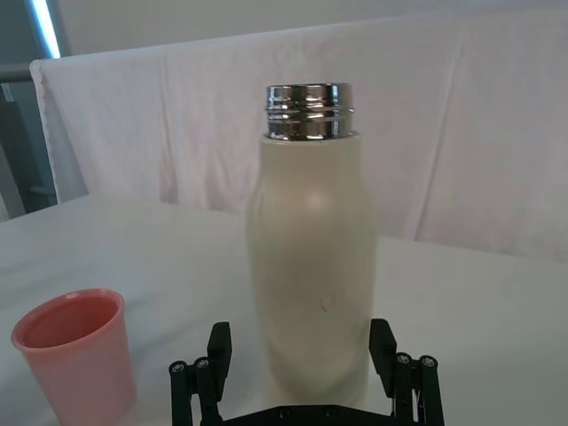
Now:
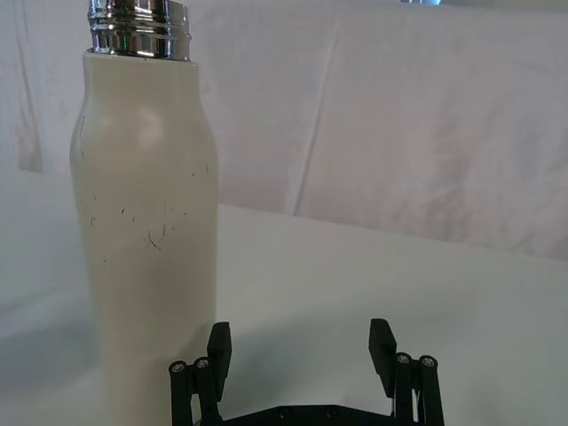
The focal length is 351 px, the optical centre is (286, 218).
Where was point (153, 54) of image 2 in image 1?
[321, 136]
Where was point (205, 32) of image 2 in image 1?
[319, 65]
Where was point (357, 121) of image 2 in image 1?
[486, 137]
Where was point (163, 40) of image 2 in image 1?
[331, 121]
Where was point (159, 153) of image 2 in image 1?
[327, 226]
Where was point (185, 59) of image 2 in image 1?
[350, 134]
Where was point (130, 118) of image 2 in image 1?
[302, 197]
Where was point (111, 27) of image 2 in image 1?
[285, 116]
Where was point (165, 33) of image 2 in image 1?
[332, 115]
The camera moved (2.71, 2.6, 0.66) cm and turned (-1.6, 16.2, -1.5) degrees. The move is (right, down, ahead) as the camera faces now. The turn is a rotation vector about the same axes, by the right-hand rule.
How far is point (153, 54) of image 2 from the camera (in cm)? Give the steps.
In image 1: (321, 136)
Lens distortion: small
With the camera's turn undone = (321, 136) rotated by (1.6, -16.2, 1.5) degrees = (223, 124)
Shift in x = 223 - 153 = 70 px
Pixels from centre = 223 - 286 = -63 px
Depth = (focal length * move right - pixels from centre * move ahead) / shift = (351 * 2.71 - (-63) * 0.66) / 70 = (951.21 - (-41.58)) / 70 = 992.79 / 70 = 14.2 cm
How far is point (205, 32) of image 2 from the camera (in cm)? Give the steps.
In image 1: (319, 65)
Lens distortion: small
With the camera's turn undone = (319, 65) rotated by (1.6, -16.2, 1.5) degrees = (223, 51)
Shift in y = 51 - 32 = 19 px
Pixels from centre = 51 - 218 = -167 px
Depth = (focal length * move down - pixels from centre * move ahead) / shift = (351 * 2.6 - (-167) * 0.66) / 19 = (912.6 - (-110.22)) / 19 = 1022.82 / 19 = 53.8 cm
